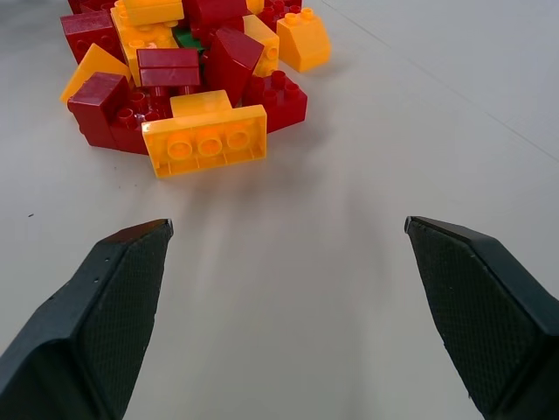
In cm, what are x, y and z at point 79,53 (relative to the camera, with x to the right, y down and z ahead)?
(-12.7, -10.0, 22.2)

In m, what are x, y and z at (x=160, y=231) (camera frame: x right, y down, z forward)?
(-0.030, 0.006, 0.090)

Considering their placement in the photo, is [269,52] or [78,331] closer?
[78,331]

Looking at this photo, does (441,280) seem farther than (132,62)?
No

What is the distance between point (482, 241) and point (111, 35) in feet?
0.804

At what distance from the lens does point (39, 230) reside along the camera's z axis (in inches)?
6.34

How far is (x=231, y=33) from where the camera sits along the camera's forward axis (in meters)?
0.199

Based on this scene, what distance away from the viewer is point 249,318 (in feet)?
0.448

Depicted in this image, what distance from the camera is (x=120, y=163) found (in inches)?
7.47

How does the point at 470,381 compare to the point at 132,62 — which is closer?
the point at 470,381

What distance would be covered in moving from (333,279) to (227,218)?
58 mm

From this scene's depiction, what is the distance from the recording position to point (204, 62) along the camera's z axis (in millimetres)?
207

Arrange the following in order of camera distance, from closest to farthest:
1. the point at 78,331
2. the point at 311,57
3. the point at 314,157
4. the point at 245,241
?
the point at 78,331, the point at 245,241, the point at 314,157, the point at 311,57

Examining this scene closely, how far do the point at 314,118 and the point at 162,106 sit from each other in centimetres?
9.2

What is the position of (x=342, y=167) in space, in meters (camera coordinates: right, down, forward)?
(0.038, -0.023, 0.192)

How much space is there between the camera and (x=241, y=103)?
0.205 metres

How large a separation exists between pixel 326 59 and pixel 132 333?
24.0cm

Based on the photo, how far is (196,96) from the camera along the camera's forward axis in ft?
0.594

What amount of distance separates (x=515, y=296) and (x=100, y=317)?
0.074 m

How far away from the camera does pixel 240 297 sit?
0.468 feet

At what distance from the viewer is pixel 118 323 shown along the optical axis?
6.6 cm

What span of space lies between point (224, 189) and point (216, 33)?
0.090m

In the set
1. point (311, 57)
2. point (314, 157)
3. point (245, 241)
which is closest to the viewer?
point (245, 241)
